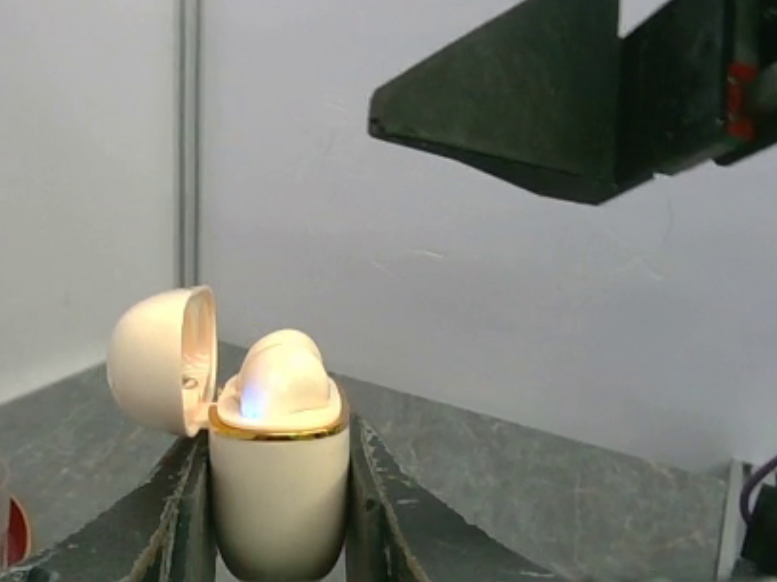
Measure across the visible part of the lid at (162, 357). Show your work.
True span ≈ 2.2 cm
Endpoints: (162, 294), (162, 430)
Span in pixels = 430 − 294 = 136 px
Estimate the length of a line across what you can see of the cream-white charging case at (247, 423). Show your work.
True span ≈ 5.0 cm
Endpoints: (159, 294), (337, 556)
Span in pixels = √((337 − 159)² + (556 − 294)²) = 317 px
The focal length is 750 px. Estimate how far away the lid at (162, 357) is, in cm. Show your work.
Distance from the camera = focal length × true span / span in pixels = 750 × 2.2 / 136 = 12.1 cm
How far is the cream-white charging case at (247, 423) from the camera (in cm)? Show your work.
Distance from the camera = focal length × true span / span in pixels = 750 × 5.0 / 317 = 11.8 cm
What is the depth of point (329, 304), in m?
0.98
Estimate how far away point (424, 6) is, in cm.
82.1
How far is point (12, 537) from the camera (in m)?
0.58
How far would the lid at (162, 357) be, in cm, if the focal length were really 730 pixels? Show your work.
Distance from the camera = focal length × true span / span in pixels = 730 × 2.2 / 136 = 11.8 cm
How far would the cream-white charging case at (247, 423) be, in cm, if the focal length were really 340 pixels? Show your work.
Distance from the camera = focal length × true span / span in pixels = 340 × 5.0 / 317 = 5.4 cm
